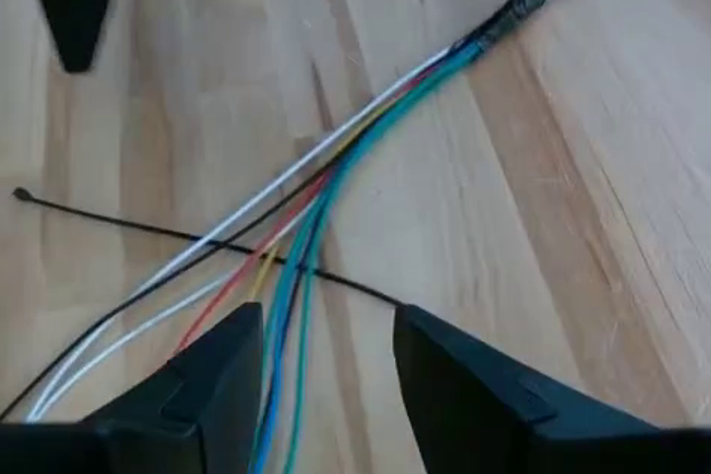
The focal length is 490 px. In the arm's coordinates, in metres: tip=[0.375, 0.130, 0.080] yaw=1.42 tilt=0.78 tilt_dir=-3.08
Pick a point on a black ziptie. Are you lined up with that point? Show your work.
Black ziptie: at (167, 229)
Going straight down, the gripper lands at: (360, 377)
Error right in the image ≈ -0.085 m
Error up in the image ≈ 0.068 m
Image right, in the arm's axes = (cos(yaw), sin(yaw)) = (cos(1.42), sin(1.42)) = (0.150, 0.989)
Image up, in the arm's axes = (-sin(yaw), cos(yaw)) = (-0.989, 0.150)
Move = error right · image right + error up · image up = -0.085 · (0.150, 0.989) + 0.068 · (-0.989, 0.150) = (-0.080, -0.074) m
Goal = tip + move = (0.375, 0.130) + (-0.080, -0.074) = (0.295, 0.056) m
Length of the move = √((-0.080)² + (-0.074)²) = 0.109 m
Lined up (within 0.02 m)? 0.109 ≥ 0.02, so no
